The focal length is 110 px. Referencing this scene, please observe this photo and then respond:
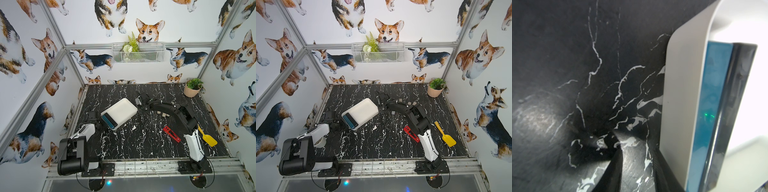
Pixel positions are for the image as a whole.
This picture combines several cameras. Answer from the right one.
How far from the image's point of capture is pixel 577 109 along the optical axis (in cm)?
7.5

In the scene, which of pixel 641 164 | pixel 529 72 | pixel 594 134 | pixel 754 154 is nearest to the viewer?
pixel 529 72

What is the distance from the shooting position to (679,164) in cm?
8.0

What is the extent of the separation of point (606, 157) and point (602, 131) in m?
0.025

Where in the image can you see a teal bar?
(711, 100)

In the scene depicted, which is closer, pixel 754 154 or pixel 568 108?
pixel 568 108

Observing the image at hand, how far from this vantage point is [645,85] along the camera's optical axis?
3.61 inches

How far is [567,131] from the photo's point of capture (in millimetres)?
76

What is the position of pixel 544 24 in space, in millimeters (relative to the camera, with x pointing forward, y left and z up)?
(58, 53, 38)

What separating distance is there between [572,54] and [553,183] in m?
0.090

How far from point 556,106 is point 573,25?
0.049 metres

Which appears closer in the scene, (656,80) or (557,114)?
(557,114)

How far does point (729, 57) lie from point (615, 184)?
0.359ft

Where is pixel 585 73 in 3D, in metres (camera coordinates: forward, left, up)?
(0.072, 0.037, 0.014)

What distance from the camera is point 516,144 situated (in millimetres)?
66

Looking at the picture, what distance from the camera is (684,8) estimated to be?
0.294 ft

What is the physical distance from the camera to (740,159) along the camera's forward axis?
0.570ft

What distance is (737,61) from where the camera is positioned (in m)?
0.077
